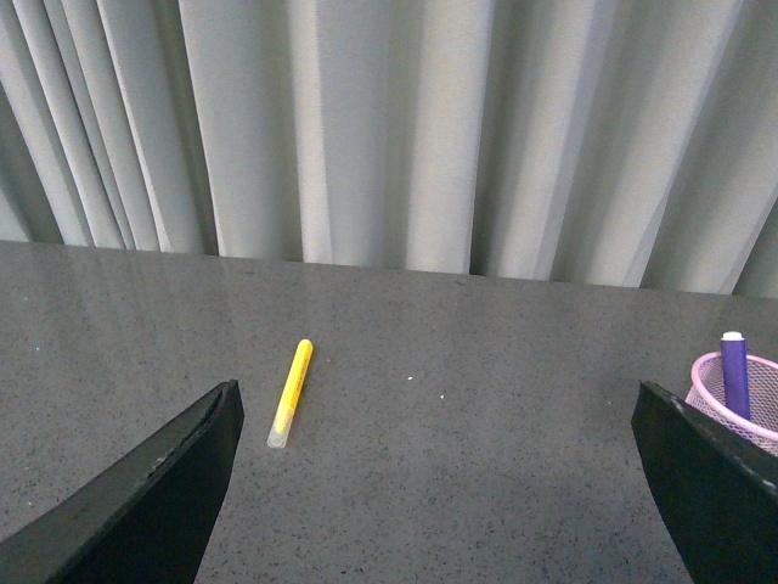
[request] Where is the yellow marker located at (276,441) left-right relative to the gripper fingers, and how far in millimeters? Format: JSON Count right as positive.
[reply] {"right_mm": -102}
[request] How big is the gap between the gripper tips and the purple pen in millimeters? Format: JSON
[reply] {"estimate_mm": 366}
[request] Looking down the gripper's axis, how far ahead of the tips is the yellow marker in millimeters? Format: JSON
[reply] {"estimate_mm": 213}
